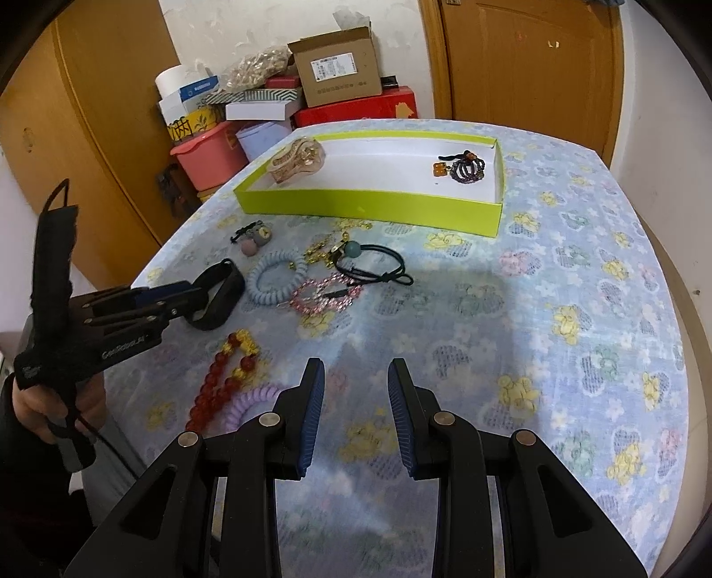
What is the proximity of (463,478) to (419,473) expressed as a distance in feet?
0.053

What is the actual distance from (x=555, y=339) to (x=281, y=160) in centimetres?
34.5

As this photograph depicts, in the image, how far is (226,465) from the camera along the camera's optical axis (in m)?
0.063

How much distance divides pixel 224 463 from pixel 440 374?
118mm

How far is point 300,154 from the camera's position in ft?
0.997

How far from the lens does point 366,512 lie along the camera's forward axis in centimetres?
10.5

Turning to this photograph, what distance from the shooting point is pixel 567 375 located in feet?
0.399

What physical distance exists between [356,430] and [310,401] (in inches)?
2.30

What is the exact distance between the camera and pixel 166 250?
30.2 centimetres

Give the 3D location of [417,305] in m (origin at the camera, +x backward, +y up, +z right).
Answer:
(-0.175, -0.005, 0.041)

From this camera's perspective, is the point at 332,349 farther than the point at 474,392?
Yes

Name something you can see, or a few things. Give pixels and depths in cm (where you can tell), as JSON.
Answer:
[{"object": "black band", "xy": [222, 292]}, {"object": "lime-green tray", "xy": [370, 207], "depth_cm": 22.6}]

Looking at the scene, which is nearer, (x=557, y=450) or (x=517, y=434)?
(x=517, y=434)

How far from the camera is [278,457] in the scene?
0.066 metres

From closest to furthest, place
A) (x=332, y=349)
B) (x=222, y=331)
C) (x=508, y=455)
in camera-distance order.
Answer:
(x=508, y=455) < (x=332, y=349) < (x=222, y=331)

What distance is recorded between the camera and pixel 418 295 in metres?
0.180

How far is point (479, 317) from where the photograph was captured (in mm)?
160

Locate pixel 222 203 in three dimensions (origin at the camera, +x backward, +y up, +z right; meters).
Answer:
(-0.340, 0.135, -0.187)
